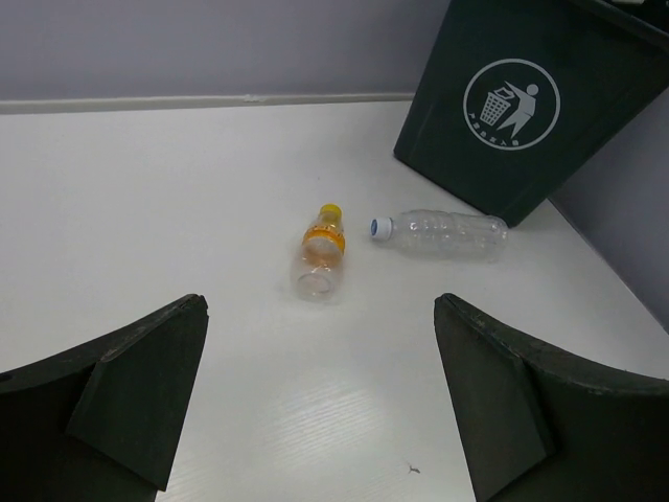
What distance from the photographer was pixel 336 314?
0.517 m

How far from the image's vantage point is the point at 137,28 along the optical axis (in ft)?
1.936

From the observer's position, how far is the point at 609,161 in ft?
2.410

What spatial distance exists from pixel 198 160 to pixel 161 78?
0.582 feet

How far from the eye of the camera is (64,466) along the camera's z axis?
0.238 feet

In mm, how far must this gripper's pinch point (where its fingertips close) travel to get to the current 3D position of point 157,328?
59

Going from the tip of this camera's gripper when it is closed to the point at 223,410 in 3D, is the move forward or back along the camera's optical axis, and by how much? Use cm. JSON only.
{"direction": "forward", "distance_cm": 26.5}

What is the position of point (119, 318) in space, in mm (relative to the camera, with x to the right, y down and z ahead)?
(-237, 67, 441)

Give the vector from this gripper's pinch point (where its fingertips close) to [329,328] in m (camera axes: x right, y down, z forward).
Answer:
(-0.004, 0.072, 0.353)

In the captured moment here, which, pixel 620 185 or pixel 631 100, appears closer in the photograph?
pixel 631 100

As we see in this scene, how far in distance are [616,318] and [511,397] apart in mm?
700

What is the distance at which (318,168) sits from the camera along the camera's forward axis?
2.198 feet

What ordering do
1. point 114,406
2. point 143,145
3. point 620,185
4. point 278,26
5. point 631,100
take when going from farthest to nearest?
point 620,185 > point 278,26 > point 143,145 > point 631,100 > point 114,406

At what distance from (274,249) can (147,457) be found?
1.487 feet

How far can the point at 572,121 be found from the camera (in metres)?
0.535

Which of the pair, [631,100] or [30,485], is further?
[631,100]

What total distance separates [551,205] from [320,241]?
519 mm

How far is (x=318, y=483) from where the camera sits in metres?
0.398

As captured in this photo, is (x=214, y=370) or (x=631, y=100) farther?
(x=631, y=100)

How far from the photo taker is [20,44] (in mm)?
548

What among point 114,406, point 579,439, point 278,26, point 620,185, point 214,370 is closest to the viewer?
point 579,439

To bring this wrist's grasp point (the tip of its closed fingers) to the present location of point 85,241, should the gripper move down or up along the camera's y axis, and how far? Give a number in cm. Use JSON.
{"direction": "up", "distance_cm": 3.5}

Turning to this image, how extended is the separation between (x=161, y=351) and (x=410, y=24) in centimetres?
84.0

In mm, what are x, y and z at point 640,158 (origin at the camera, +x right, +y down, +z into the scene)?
(518, -169, 693)

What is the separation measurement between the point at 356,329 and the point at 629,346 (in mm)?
439

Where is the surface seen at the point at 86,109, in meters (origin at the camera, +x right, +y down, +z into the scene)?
(-0.386, -0.227, 0.621)

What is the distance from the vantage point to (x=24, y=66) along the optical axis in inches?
22.44
